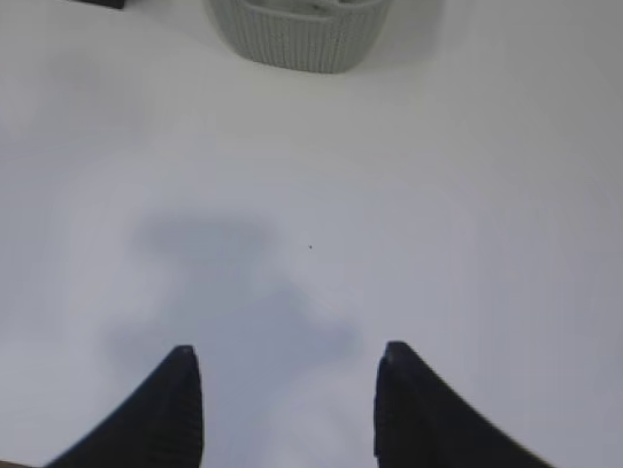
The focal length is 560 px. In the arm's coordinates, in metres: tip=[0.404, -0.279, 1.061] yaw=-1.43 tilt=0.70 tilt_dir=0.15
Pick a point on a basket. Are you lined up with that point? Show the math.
Basket: at (293, 28)
Where the gripper would land if lowered vertically: (282, 387)
Offset right in the picture ~ 0.012 m
Offset up in the picture ~ 0.261 m
Picture right, in the arm's axes = (cos(yaw), sin(yaw)) = (cos(-1.43), sin(-1.43)) = (0.140, -0.990)
Picture up, in the arm's axes = (-sin(yaw), cos(yaw)) = (0.990, 0.140)
Move = offset right * picture right + offset up * picture up = 0.012 * (0.140, -0.990) + 0.261 * (0.990, 0.140) = (0.260, 0.025) m
Goal = tip + move = (0.404, -0.279) + (0.260, 0.025) = (0.664, -0.254) m
Distance to move = sqrt(0.260**2 + 0.025**2) = 0.261 m
Lined up (within 0.02 m)? 0.261 >= 0.02, so no
